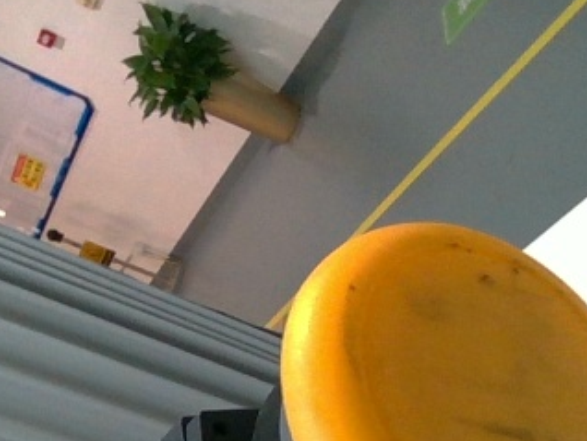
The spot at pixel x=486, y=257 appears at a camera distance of 7.2 cm.
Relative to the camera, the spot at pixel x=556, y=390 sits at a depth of 6.6 cm.
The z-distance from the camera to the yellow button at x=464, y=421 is 6.1 cm.
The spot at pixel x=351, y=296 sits 6.4 cm from the camera.
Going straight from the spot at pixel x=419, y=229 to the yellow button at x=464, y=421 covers 2.0 cm.
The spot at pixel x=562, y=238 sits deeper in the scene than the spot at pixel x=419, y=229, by 50.3 cm.
